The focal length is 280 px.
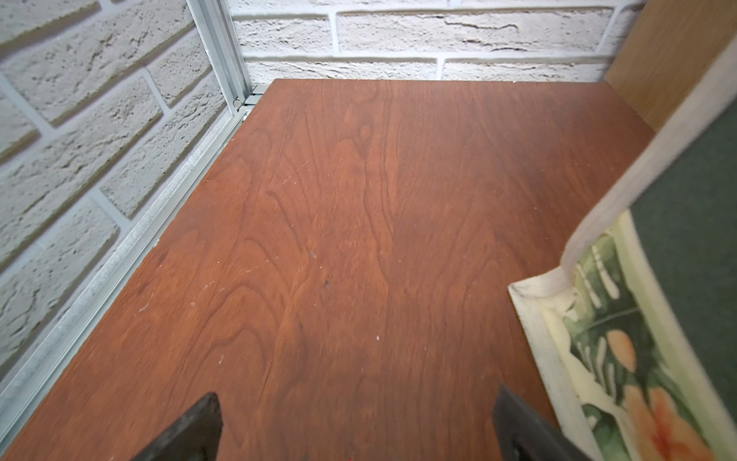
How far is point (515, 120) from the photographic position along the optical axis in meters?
0.31

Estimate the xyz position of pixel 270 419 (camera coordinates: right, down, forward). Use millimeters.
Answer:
(-52, 93, 139)

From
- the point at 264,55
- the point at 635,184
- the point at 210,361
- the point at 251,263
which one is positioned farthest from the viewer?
the point at 264,55

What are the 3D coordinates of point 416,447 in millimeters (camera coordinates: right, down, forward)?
(23, 99, 130)

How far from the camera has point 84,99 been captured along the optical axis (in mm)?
233

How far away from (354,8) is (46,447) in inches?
17.84

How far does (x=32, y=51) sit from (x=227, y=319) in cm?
23.3

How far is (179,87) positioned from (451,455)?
1.404ft

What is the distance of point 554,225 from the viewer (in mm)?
215

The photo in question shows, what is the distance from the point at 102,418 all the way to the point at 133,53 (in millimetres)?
307

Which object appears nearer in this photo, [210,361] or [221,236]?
[210,361]

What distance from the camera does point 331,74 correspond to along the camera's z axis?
41.2cm

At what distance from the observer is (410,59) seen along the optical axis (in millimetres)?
387

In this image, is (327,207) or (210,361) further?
(327,207)

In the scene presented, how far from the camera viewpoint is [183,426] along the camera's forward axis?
7.2 centimetres

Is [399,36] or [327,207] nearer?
[327,207]

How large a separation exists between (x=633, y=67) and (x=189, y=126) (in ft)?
1.70

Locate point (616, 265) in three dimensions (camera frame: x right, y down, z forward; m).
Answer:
(0.099, 0.013, 0.113)

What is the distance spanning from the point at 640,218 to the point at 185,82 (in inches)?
17.24

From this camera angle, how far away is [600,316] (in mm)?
121

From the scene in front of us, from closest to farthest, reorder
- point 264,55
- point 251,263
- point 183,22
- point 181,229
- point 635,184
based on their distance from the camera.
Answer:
point 635,184 < point 251,263 < point 181,229 < point 183,22 < point 264,55

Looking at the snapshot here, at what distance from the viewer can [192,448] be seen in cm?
7.1

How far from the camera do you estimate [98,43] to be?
0.24 metres
